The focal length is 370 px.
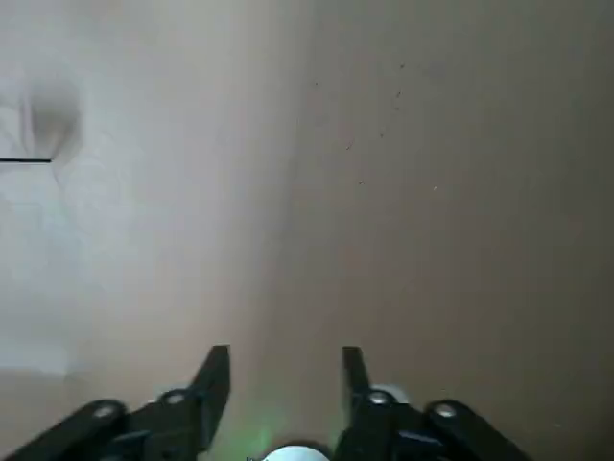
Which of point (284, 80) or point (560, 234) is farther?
point (560, 234)

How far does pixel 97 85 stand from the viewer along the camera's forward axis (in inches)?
20.96

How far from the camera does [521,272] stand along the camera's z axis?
1.938 ft

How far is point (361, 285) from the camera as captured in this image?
1.986 feet

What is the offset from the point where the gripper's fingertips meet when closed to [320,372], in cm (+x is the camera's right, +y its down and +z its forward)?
(3.1, 19.2, 49.7)

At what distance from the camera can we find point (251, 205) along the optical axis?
57.4cm

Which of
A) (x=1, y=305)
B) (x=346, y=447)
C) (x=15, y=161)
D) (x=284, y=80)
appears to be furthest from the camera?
(x=1, y=305)

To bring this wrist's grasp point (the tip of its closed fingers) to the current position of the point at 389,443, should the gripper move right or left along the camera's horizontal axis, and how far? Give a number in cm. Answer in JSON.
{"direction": "right", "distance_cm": 2.7}

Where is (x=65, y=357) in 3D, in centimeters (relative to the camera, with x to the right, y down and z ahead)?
(-43.5, 22.5, 66.0)

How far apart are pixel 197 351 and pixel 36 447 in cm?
59.7

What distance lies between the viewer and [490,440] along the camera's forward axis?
0.288 ft

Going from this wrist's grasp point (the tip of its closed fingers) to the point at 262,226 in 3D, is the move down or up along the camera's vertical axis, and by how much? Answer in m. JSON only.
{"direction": "up", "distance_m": 0.064}

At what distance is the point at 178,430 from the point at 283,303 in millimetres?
535

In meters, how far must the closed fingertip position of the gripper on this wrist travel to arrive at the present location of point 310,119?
0.44

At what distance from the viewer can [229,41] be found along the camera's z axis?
51.2 centimetres

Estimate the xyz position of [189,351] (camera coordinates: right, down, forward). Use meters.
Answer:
(-0.208, 0.208, 0.649)

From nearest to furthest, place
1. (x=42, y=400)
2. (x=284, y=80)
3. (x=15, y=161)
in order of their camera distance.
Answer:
(x=284, y=80), (x=15, y=161), (x=42, y=400)

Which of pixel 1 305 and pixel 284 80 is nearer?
pixel 284 80

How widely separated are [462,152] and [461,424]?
20.25 inches

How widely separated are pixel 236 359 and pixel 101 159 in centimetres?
39.4

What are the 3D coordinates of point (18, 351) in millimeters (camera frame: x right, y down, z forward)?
(-518, 214, 659)

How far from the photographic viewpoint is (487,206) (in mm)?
564

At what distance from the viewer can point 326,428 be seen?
0.69 meters

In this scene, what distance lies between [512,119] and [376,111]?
19.5 centimetres

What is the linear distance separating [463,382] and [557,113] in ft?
1.50

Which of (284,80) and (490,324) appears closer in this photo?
(284,80)

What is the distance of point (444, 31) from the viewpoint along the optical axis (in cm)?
50.0
